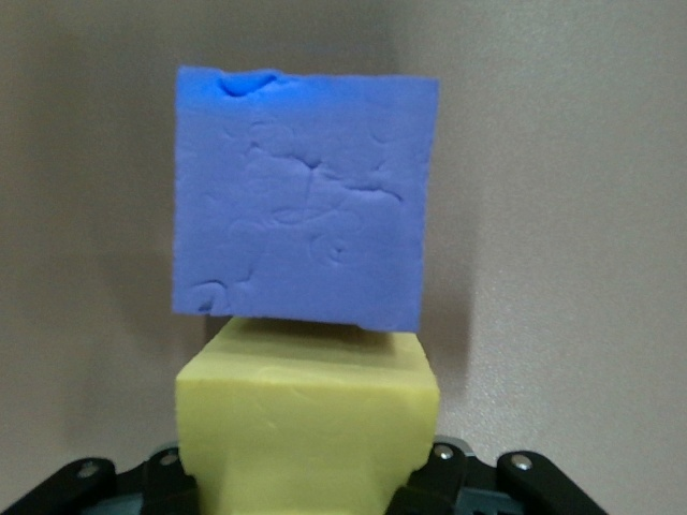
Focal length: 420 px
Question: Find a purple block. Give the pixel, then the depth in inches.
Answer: (305, 199), 4 in

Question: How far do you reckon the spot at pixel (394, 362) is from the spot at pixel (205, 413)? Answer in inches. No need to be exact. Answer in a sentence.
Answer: The spot at pixel (394, 362) and the spot at pixel (205, 413) are 2 in apart.

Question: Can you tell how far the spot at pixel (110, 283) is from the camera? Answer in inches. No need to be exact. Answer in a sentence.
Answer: Seen from the camera, the spot at pixel (110, 283) lies at a depth of 7 in.

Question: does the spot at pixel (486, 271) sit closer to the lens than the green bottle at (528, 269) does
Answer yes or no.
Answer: I can't find the green bottle in this picture.

